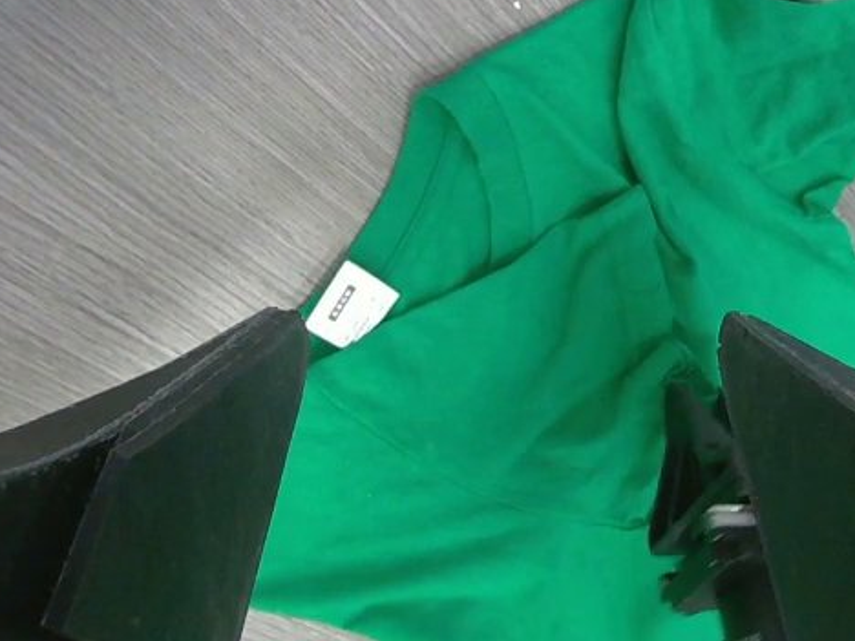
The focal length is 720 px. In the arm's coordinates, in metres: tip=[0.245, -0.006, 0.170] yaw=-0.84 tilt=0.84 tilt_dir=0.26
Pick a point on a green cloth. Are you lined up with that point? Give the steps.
Green cloth: at (625, 178)
Going straight down, the gripper lands at: (334, 231)
Offset right in the image ~ 0.134 m
Offset up in the image ~ 0.019 m
Image right, in the arm's axes = (cos(yaw), sin(yaw)) = (cos(-0.84), sin(-0.84)) = (0.667, -0.745)
Image up, in the arm's axes = (-sin(yaw), cos(yaw)) = (0.745, 0.667)
Move = offset right * image right + offset up * image up = 0.134 * (0.667, -0.745) + 0.019 * (0.745, 0.667) = (0.104, -0.087) m
Goal = tip + move = (0.245, -0.006) + (0.104, -0.087) = (0.349, -0.093) m
Distance to move = sqrt(0.104**2 + (-0.087)**2) = 0.136 m
Lined up (within 0.02 m)? 0.136 >= 0.02, so no
